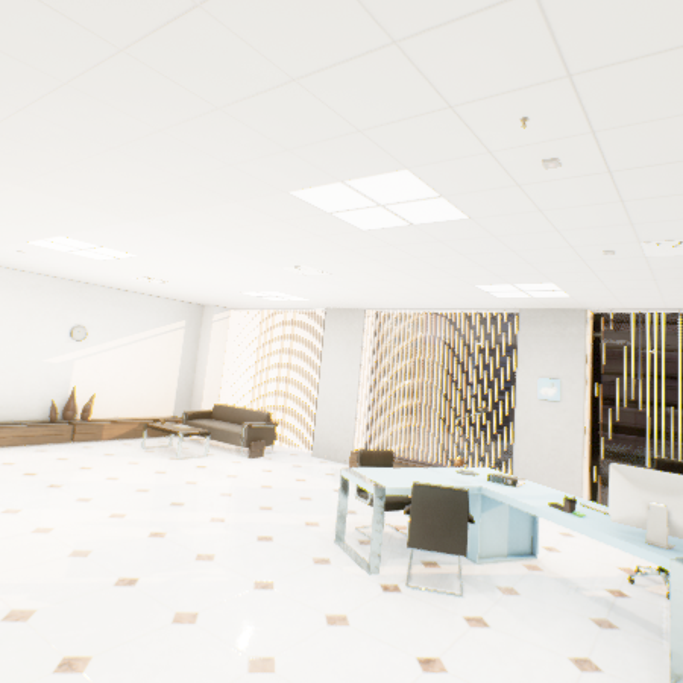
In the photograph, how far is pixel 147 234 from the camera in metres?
5.07

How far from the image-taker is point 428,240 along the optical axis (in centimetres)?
431

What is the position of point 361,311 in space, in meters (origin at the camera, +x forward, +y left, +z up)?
(9.63, -0.42, 0.63)

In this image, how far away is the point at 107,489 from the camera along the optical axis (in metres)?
6.46

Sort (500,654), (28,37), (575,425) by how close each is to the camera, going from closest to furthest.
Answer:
(28,37), (500,654), (575,425)

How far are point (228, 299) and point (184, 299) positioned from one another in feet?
4.54

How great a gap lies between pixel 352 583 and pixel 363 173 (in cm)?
338

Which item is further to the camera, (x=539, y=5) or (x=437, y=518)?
(x=437, y=518)

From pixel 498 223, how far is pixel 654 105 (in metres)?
1.73

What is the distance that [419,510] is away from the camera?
431cm

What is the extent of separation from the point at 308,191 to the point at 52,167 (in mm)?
1808

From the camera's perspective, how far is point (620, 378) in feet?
185

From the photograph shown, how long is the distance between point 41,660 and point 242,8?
3.53 metres

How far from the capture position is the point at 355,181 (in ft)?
10.1

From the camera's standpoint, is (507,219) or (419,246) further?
(419,246)

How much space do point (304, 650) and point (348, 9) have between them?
354cm

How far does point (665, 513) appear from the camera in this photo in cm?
352

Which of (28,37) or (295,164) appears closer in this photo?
(28,37)

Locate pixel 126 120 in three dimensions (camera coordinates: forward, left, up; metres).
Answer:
(2.53, 1.15, 1.20)

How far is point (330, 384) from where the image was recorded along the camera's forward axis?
9.93 metres

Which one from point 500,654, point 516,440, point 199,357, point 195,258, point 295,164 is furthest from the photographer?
point 199,357

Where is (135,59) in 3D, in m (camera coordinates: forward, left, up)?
(1.97, 0.87, 1.20)

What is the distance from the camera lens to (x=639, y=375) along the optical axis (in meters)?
55.3
